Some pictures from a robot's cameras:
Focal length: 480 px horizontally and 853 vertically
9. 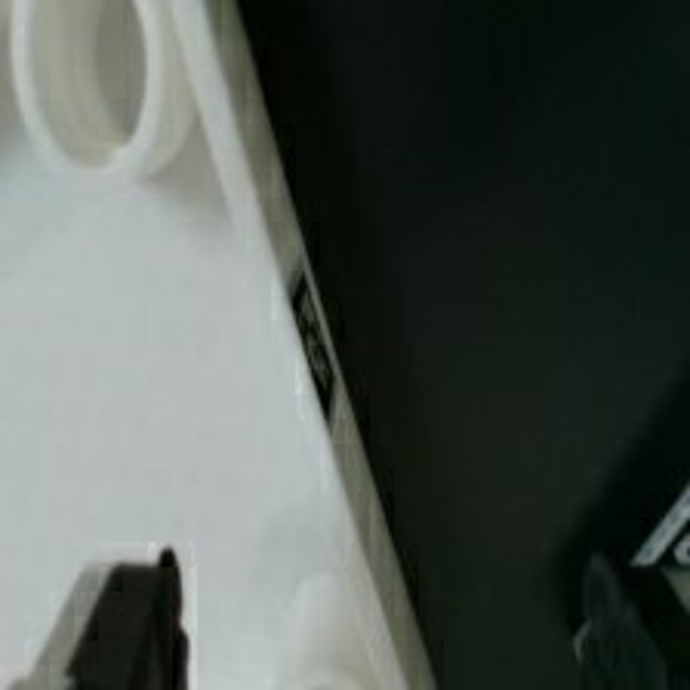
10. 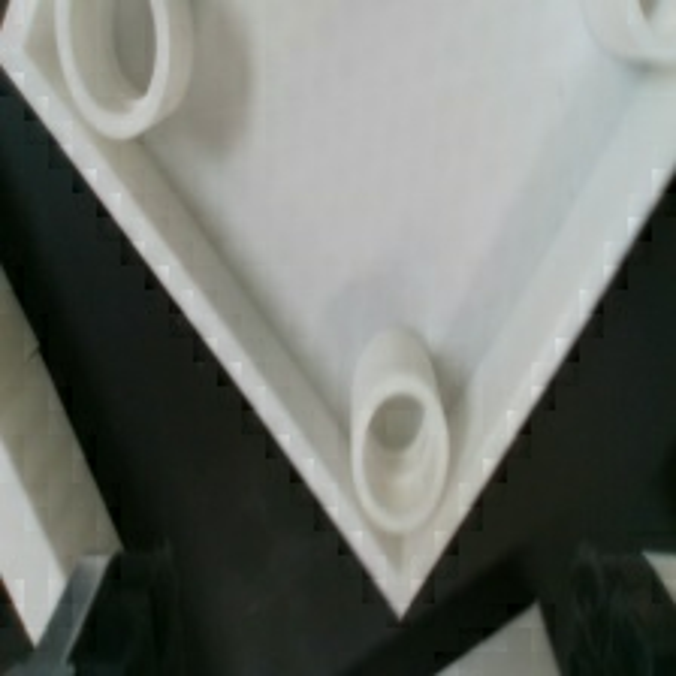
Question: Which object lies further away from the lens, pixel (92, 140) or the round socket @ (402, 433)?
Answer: I think the round socket @ (402, 433).

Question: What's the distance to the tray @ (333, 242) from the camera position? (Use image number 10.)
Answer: The tray @ (333, 242) sits about 6.9 in away.

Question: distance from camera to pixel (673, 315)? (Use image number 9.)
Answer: 5.5 in from the camera.

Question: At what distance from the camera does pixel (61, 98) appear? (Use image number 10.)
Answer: I'd estimate 5.6 in.

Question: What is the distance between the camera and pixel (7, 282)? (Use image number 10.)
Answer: 7.1 in, roughly.

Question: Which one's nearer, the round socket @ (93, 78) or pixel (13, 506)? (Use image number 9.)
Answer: The round socket @ (93, 78).

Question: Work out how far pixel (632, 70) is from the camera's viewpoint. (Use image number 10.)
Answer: Roughly 6.4 in.

